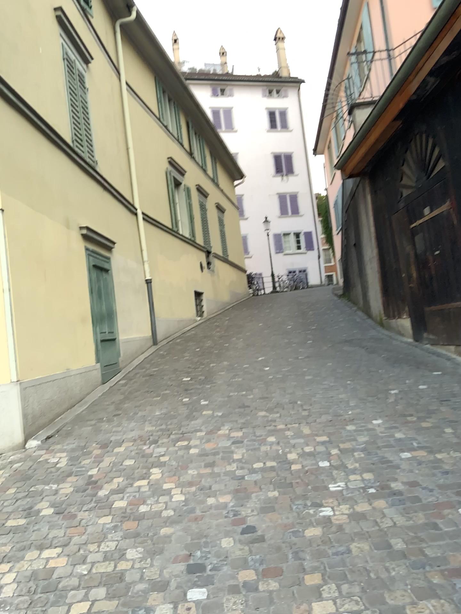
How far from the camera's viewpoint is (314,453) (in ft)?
12.8

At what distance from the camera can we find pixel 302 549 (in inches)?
103

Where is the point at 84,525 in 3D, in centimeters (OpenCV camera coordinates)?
(-89, 132, 308)

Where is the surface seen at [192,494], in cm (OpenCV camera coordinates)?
(-26, 124, 338)

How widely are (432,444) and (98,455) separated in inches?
104

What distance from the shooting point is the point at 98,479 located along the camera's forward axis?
3742 millimetres

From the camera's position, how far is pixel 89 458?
420 cm

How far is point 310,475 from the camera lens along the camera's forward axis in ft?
11.5

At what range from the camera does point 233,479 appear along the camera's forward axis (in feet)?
11.7

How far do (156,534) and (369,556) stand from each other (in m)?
1.17

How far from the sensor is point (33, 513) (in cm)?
331

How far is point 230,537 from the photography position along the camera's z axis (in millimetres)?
2803

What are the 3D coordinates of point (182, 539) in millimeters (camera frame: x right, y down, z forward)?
(-270, 1294, 2828)

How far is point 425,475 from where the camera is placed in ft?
10.9
